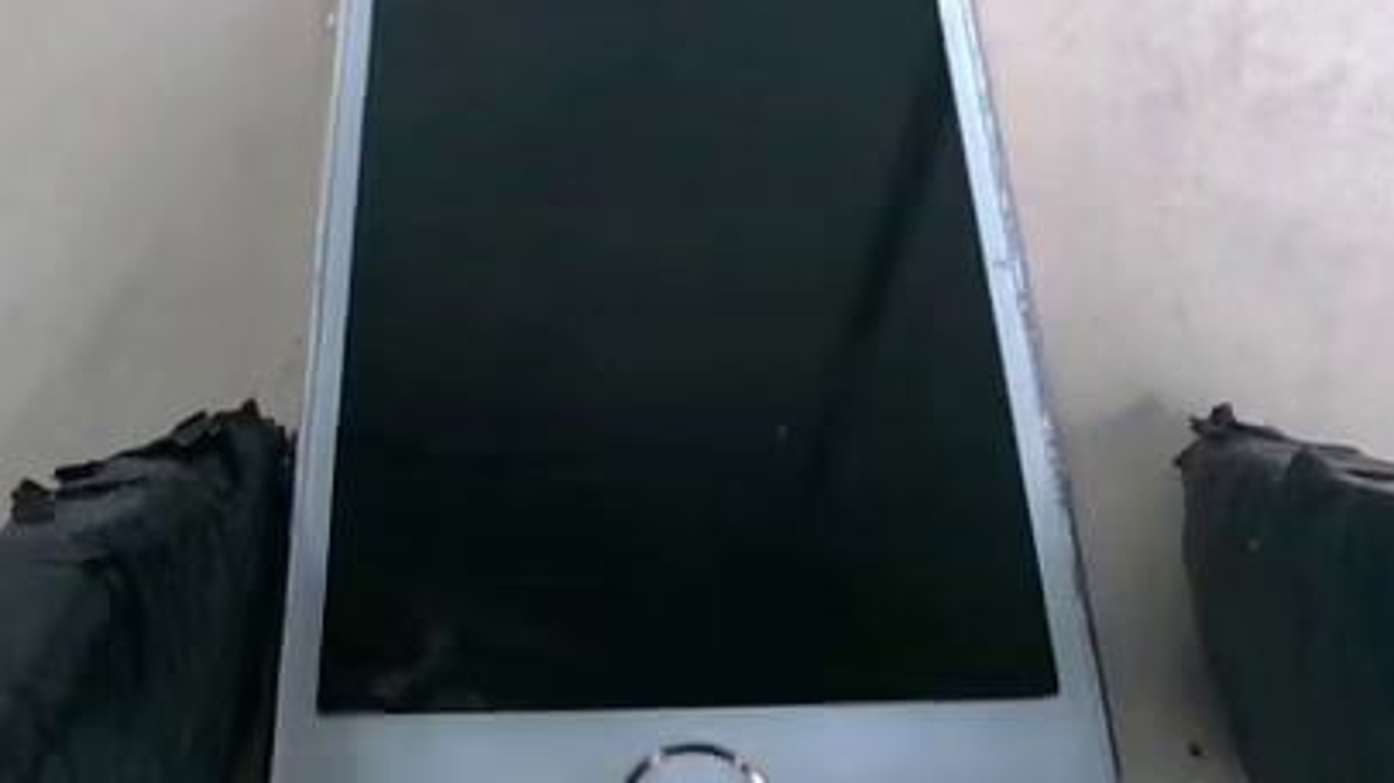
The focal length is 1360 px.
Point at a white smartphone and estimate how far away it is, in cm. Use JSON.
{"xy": [691, 664], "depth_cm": 9.0}
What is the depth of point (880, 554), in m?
0.094
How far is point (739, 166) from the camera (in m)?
0.108
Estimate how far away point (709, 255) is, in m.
0.104
